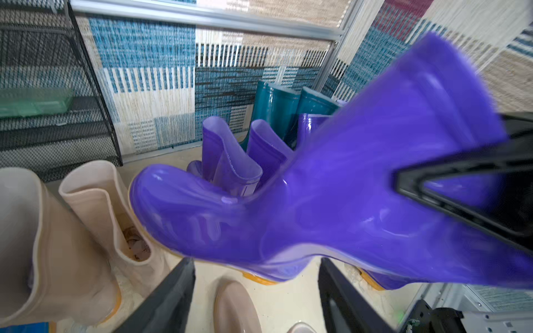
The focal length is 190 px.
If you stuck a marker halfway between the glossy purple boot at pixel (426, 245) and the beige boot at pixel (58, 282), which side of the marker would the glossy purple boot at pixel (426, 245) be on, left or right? Right
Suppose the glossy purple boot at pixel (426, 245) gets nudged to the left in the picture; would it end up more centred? Yes
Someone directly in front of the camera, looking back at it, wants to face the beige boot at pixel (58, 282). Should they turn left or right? Right
